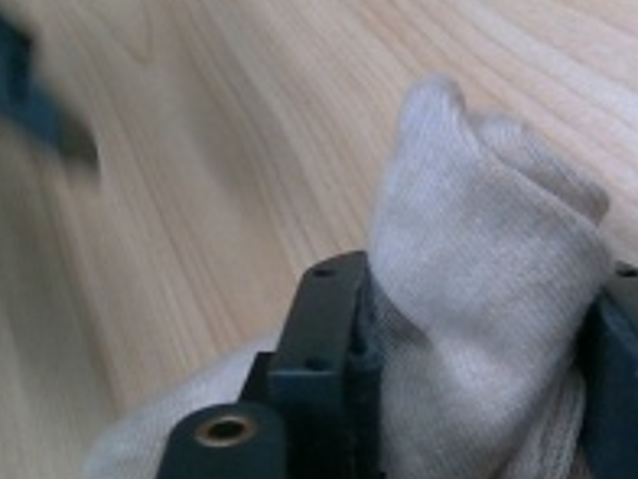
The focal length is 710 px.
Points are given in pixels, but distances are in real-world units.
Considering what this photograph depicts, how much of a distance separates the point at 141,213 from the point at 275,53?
52mm

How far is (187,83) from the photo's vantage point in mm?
194

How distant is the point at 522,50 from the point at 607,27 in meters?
0.018

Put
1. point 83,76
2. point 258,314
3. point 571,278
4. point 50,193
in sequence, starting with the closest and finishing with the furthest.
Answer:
point 571,278 < point 258,314 < point 50,193 < point 83,76

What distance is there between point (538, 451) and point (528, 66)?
89 millimetres

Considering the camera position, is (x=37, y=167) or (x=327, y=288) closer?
(x=327, y=288)

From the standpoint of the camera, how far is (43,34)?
0.795ft

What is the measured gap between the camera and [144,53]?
21.0 cm

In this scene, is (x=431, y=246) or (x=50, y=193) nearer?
(x=431, y=246)

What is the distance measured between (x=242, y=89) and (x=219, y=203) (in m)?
0.034

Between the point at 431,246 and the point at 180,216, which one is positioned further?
the point at 180,216

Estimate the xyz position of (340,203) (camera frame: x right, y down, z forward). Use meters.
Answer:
(0.005, -0.007, 0.150)

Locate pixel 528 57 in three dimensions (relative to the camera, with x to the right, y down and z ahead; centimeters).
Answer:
(4.4, -3.8, 14.5)

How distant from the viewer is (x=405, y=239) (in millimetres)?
88

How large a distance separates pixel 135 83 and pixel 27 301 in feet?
0.217

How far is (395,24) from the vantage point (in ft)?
0.553

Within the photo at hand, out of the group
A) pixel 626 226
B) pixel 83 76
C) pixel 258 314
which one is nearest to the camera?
pixel 626 226

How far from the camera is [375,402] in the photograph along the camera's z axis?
79 mm

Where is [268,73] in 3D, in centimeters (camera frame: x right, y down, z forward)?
(-1.2, -4.1, 18.1)

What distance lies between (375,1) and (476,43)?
0.034 meters

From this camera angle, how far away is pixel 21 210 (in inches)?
7.87

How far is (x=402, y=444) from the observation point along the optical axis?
0.080 m

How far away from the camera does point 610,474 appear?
74mm
